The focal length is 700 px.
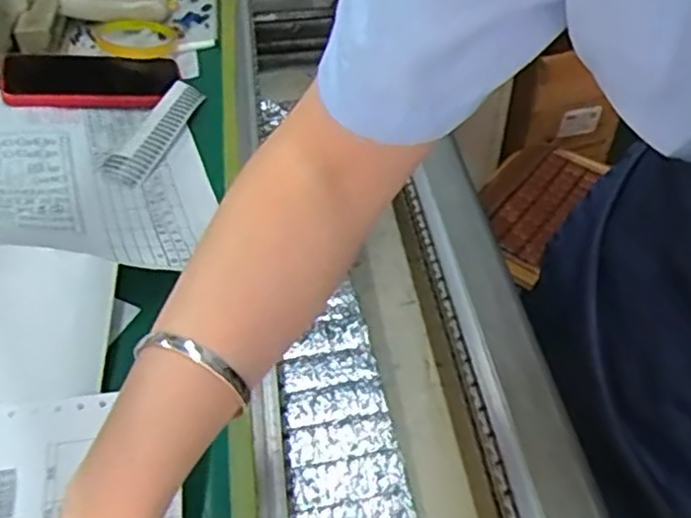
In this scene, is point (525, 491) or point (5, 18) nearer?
point (525, 491)

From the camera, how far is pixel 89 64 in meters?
0.689

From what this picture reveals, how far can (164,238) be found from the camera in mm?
519

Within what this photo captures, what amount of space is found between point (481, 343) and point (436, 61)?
0.847 ft

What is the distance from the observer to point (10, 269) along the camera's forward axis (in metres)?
0.427

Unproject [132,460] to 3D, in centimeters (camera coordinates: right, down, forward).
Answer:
(-8.9, 8.5, 29.5)

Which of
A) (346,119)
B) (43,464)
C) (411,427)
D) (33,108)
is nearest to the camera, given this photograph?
(346,119)

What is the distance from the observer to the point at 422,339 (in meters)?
0.619

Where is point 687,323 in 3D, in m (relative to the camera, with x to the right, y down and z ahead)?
(0.188, 0.035, 0.388)

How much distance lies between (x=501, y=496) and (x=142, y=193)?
35.5 cm

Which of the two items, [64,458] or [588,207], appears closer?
[64,458]

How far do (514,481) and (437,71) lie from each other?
25.5 centimetres

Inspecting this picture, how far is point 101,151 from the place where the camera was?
1.985 feet

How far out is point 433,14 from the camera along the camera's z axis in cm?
24.6

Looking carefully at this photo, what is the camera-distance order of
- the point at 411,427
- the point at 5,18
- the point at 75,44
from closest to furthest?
the point at 411,427, the point at 75,44, the point at 5,18

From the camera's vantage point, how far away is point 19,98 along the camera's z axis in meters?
0.619

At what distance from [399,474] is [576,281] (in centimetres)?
19.1

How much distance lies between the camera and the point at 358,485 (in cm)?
51.8

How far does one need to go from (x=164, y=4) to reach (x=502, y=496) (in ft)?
2.023

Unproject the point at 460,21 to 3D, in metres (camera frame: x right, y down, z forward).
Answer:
(0.040, -0.084, 0.246)

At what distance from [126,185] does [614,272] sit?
37.7 centimetres

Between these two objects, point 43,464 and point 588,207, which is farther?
point 588,207

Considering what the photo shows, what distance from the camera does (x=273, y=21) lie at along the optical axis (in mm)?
966
